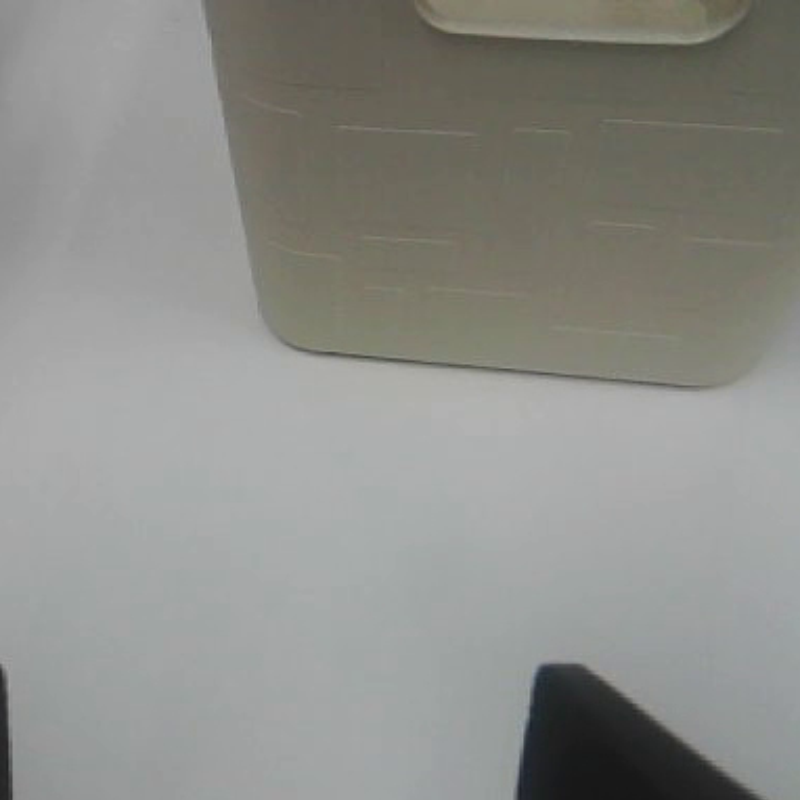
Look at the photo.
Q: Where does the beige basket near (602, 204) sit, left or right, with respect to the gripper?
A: That's right.
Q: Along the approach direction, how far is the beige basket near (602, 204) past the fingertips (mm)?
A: Roughly 160 mm ahead of the tips.
